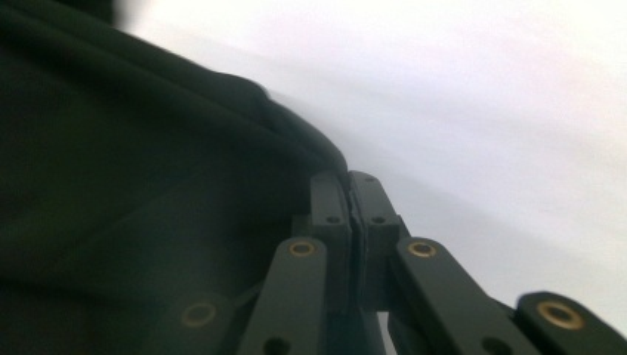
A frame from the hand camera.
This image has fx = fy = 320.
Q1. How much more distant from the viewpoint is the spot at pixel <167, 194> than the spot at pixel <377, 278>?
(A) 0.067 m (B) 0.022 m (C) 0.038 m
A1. (A) 0.067 m

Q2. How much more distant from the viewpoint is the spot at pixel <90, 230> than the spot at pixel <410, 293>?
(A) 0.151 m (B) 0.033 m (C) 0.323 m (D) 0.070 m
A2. (D) 0.070 m

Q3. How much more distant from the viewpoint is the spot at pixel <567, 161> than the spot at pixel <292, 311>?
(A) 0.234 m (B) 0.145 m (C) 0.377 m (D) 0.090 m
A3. (D) 0.090 m

